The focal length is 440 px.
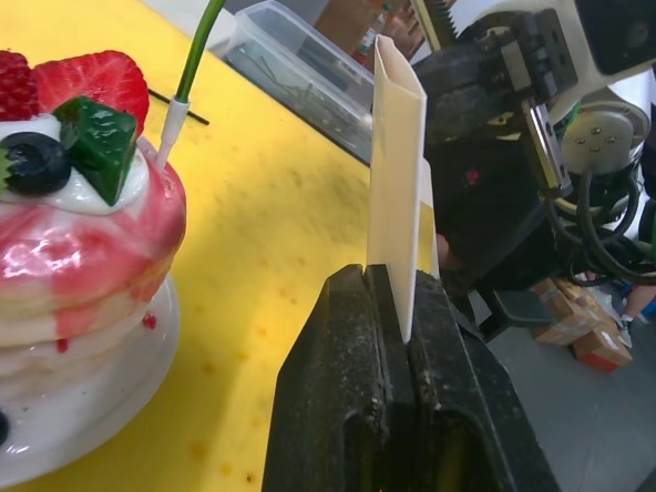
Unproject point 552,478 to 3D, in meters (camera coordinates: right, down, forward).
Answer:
(0.028, 0.029, 0.053)

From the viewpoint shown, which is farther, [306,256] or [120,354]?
[306,256]

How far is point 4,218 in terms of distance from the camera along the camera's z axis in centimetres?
9.4

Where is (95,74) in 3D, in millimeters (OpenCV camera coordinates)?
(-66, -49, 125)

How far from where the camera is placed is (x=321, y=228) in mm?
298

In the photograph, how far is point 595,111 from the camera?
26.3 centimetres

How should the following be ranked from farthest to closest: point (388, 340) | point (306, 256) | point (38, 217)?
point (306, 256), point (38, 217), point (388, 340)

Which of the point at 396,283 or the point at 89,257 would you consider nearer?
the point at 396,283

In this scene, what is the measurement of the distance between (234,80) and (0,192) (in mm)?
329

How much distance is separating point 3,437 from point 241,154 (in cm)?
22.5

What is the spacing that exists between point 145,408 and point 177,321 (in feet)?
0.107

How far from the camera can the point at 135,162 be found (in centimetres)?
12.3

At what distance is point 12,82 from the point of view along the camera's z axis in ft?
0.323

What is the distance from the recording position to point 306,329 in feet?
0.231

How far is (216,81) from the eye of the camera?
36.5 centimetres

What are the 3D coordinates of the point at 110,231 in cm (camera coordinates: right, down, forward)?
(-5.5, -0.4, 11.0)

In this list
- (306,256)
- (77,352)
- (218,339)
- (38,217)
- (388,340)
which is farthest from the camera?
(306,256)

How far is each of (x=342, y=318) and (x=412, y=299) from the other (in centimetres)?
1.1

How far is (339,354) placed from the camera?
6.1 cm

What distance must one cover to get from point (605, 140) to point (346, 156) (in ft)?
0.702

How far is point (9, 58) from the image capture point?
0.099 metres

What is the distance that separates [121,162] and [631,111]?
0.925 feet

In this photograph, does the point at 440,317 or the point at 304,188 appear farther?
the point at 304,188
